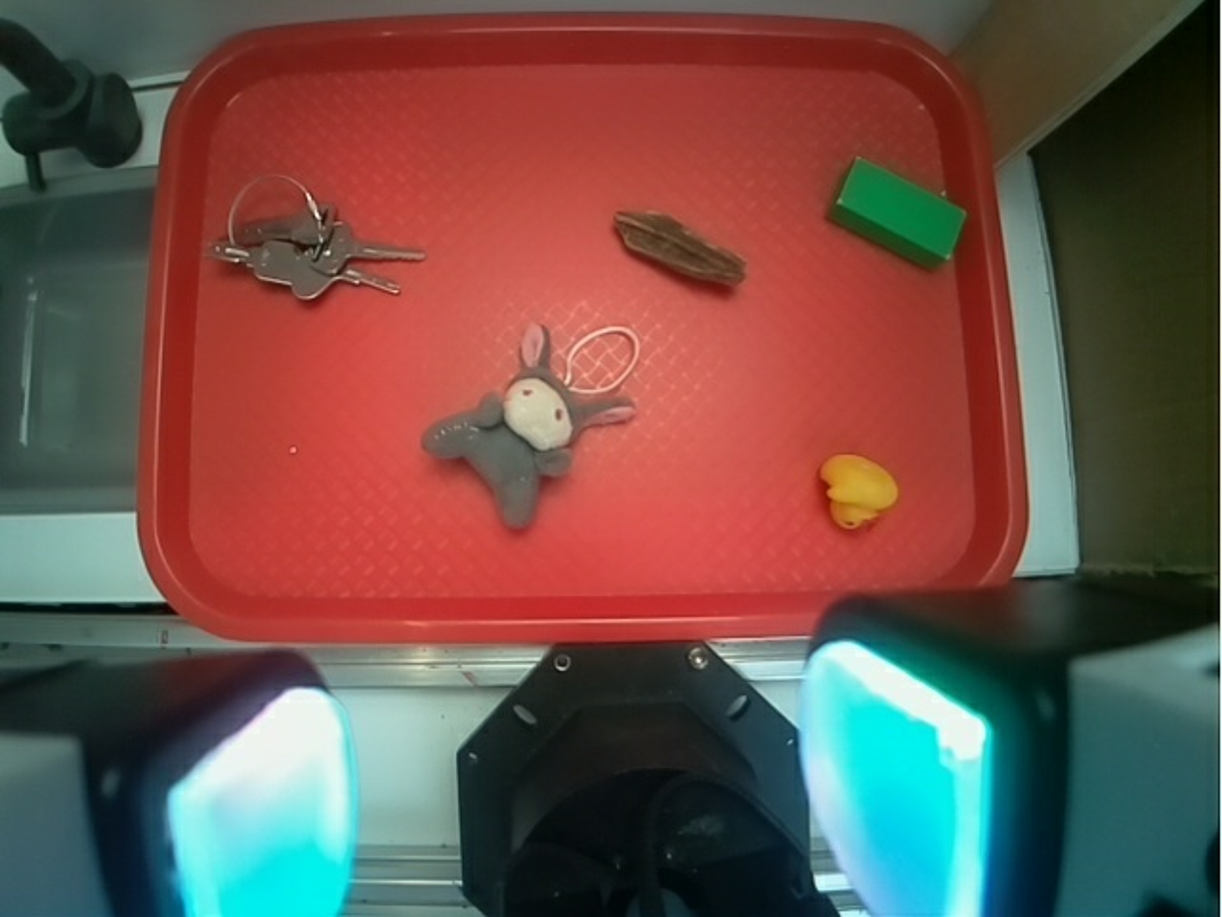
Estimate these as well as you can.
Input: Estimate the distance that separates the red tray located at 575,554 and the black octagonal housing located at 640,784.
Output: 8.5 cm
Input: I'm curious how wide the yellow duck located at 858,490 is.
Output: 2.5 cm
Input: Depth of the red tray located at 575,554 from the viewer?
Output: 22.9 cm
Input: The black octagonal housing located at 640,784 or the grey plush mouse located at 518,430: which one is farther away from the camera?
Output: the grey plush mouse
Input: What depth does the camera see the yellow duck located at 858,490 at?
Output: 22.1 cm
